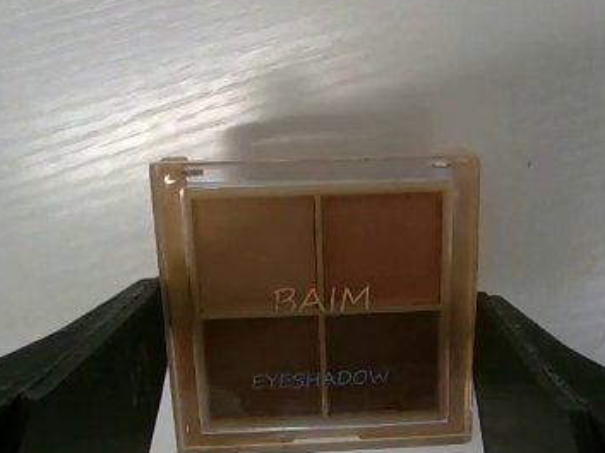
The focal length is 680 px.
Prompt: Of the small square four-pan eyeshadow palette near (316, 306) and the point at (599, 223), which lies nearer to the camera?
(1) the point at (599, 223) (2) the small square four-pan eyeshadow palette near (316, 306)
Response: (2)

Prompt: Which is nearest the camera out of the point at (52, 410) and the point at (69, 196)?
(1) the point at (69, 196) (2) the point at (52, 410)
Response: (2)

Prompt: Depth-wise, which is further back, the point at (602, 81) or the point at (57, 196)?
(1) the point at (57, 196) (2) the point at (602, 81)
Response: (1)

Prompt: Estimate the true distance between the point at (602, 81) and the small square four-pan eyeshadow palette near (316, 306).
(1) 0.042 metres (2) 0.165 metres (3) 0.084 metres
Response: (3)

